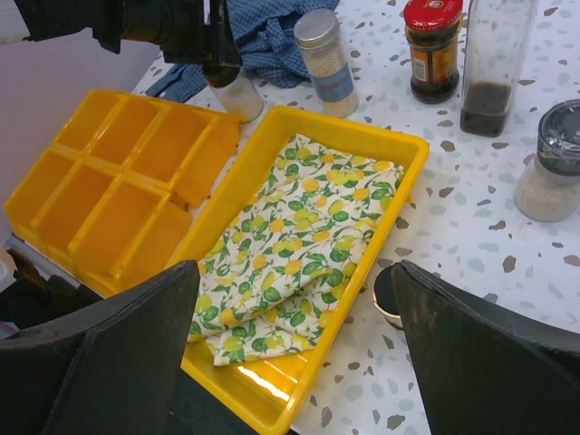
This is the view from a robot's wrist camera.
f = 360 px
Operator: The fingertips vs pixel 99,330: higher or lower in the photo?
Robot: higher
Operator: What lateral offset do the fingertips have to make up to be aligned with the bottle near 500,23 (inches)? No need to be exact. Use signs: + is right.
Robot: 8
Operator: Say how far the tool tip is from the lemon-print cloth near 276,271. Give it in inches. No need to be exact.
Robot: 11
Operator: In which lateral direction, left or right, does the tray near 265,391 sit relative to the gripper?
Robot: left
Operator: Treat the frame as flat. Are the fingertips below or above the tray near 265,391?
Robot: above
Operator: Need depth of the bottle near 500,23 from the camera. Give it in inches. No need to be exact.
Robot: 13
